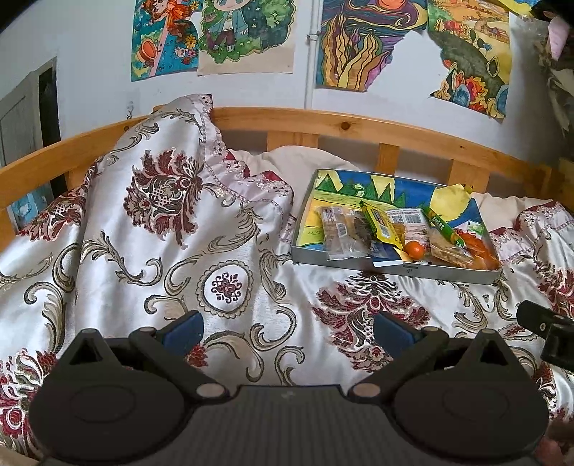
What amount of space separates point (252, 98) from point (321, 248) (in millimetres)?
446

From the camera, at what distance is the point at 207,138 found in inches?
19.08

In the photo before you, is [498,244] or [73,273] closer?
[73,273]

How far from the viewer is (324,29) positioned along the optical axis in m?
0.473

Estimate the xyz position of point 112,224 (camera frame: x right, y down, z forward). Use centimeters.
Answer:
(-19.9, -2.7, 25.3)

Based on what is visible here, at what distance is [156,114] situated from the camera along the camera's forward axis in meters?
0.421

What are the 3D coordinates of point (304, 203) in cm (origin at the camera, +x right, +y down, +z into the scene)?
(3.0, -8.5, 49.4)

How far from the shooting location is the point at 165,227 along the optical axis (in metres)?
0.329

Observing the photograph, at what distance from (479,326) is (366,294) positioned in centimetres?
17.7

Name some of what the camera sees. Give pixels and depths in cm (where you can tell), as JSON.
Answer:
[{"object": "white wall", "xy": [89, 53]}, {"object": "satin floral bedspread", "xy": [172, 244], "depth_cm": 33.5}]

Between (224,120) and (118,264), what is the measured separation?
0.475 meters

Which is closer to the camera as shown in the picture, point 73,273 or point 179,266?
point 73,273

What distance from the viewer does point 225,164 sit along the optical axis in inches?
19.53

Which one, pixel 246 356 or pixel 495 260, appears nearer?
pixel 246 356

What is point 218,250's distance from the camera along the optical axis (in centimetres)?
33.8

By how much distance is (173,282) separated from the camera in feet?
1.016

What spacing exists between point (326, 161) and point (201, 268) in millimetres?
394

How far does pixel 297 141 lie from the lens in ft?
1.916
